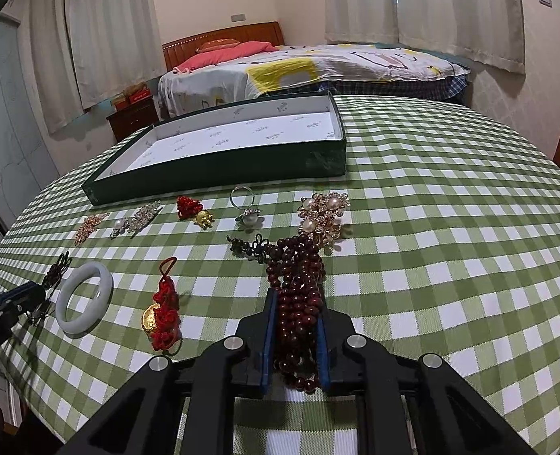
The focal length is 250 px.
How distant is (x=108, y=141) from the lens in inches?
78.62

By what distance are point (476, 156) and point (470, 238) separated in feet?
0.532

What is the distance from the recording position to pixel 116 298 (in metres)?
0.149

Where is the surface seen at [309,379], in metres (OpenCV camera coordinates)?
(0.012, 0.066, 0.092)

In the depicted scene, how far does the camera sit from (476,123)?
0.302 meters

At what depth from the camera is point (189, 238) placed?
0.185 metres

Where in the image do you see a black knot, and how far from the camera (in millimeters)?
(259, 249), 159 millimeters

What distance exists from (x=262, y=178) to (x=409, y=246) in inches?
5.53

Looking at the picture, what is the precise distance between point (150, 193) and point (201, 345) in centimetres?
19.5

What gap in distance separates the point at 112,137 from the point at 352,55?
7.788 feet

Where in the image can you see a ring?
(246, 209)

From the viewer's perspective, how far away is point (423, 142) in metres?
0.254

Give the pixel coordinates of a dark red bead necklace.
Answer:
(297, 286)

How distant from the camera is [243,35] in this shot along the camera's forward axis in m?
2.124

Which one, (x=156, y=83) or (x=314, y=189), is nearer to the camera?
(x=314, y=189)

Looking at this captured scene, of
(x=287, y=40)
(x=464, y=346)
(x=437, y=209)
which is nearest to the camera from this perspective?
(x=464, y=346)

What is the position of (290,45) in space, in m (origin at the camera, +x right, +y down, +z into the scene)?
(0.092, -2.132, 2.318)

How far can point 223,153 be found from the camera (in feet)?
0.680

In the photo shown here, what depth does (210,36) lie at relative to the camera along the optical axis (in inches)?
77.33

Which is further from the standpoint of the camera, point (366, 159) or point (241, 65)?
point (241, 65)
